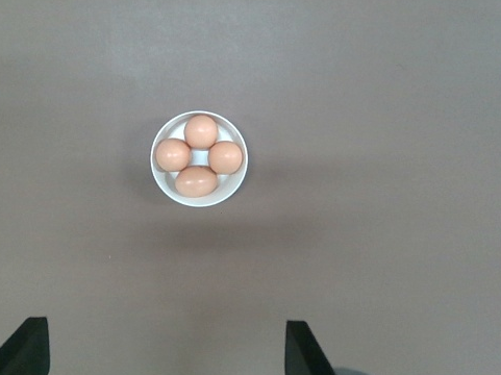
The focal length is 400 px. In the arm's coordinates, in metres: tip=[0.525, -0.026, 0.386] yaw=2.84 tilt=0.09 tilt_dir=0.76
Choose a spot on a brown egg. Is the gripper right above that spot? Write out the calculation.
Brown egg: at (196, 182)
Where the gripper would land: (197, 176)
Offset right in the picture: about -0.001 m
Offset up in the picture: about -0.008 m
Picture right, in the arm's axes = (cos(yaw), sin(yaw)) = (cos(2.84), sin(2.84)) = (-0.955, 0.297)
Picture up, in the arm's axes = (-sin(yaw), cos(yaw)) = (-0.297, -0.955)
Move = offset right * picture right + offset up * picture up = -0.001 * (-0.955, 0.297) + (-0.008) * (-0.297, -0.955) = (0.003, 0.007) m
New position = tip + move = (0.525, -0.026) + (0.003, 0.007) = (0.528, -0.019) m
Length of the move = sqrt(0.003^2 + 0.007^2) = 0.008 m
Lined up (within 0.02 m)? 0.008 < 0.02, so yes
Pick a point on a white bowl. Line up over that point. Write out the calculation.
White bowl: at (172, 130)
Where the gripper would land: (197, 176)
Offset right in the picture: about -0.032 m
Offset up in the picture: about 0.056 m
Picture right, in the arm's axes = (cos(yaw), sin(yaw)) = (cos(2.84), sin(2.84)) = (-0.955, 0.297)
Picture up, in the arm's axes = (-sin(yaw), cos(yaw)) = (-0.297, -0.955)
Move = offset right * picture right + offset up * picture up = -0.032 * (-0.955, 0.297) + 0.056 * (-0.297, -0.955) = (0.014, -0.063) m
New position = tip + move = (0.525, -0.026) + (0.014, -0.063) = (0.539, -0.089) m
Length of the move = sqrt(0.014^2 + (-0.063)^2) = 0.065 m
Already lined up (within 0.02 m)? 0.065 >= 0.02, so no
